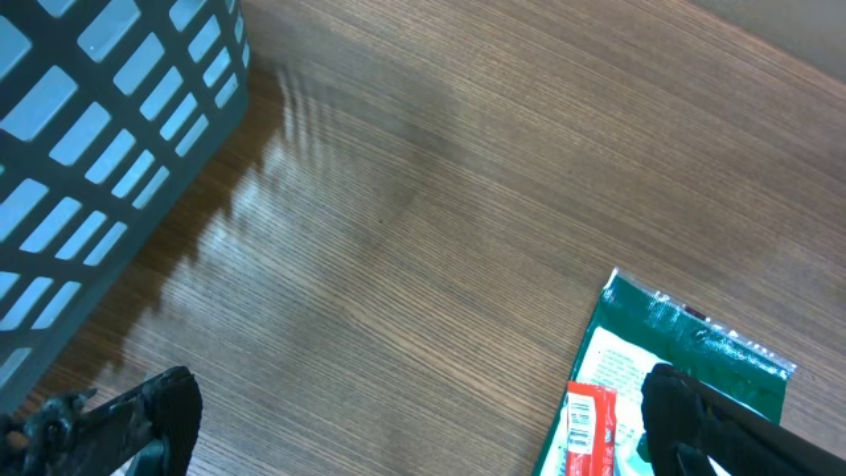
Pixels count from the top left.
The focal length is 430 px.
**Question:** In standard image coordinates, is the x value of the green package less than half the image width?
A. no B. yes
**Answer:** A

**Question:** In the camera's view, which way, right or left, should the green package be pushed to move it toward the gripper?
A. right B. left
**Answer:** B

